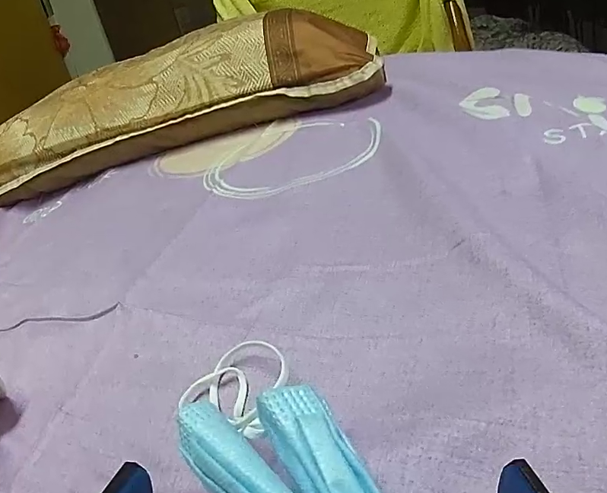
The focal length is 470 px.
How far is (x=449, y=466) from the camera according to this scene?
0.129m

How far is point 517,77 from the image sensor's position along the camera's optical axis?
436 millimetres

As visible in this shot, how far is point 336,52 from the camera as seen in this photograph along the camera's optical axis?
1.465 ft

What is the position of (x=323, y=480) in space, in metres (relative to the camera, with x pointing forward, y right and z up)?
(0.103, 0.005, -0.056)

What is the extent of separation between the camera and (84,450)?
0.564ft

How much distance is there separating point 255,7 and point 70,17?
5.458 feet

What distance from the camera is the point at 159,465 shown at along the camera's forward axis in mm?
157

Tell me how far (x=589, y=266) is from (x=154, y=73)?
46.4 cm

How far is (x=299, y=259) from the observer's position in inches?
9.73

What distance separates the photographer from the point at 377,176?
307 millimetres

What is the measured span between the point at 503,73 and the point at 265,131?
0.259 metres

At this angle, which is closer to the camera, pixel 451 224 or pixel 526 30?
pixel 451 224

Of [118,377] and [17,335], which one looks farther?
[17,335]

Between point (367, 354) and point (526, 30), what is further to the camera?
point (526, 30)

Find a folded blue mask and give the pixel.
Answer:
[295,491]

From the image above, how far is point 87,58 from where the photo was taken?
7.307ft

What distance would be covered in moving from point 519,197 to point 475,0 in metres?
4.005

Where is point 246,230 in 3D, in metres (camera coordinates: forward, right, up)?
(0.290, -0.035, 0.011)
